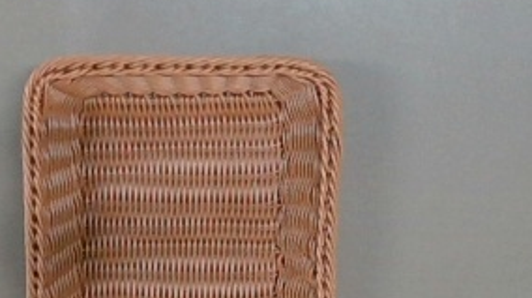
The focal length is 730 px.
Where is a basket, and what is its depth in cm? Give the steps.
Location: (182, 177)
Endpoints: (29, 264), (332, 264)
Apparent span = 332 − 29 = 303 px
True span ≈ 24.0 cm
Depth = focal length × true span / apparent span = 730 × 24.0 / 303 = 57.8 cm
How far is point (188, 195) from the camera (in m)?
0.617
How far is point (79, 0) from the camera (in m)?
0.602
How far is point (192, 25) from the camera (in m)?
0.606
